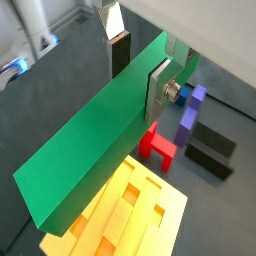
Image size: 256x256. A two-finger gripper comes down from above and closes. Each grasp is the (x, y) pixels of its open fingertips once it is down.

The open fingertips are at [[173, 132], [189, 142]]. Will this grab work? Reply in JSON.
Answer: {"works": false, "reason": "off_balance"}

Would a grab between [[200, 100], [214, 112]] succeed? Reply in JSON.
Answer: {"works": false, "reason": "slips"}

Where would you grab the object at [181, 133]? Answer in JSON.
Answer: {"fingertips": [[184, 104], [200, 113]]}

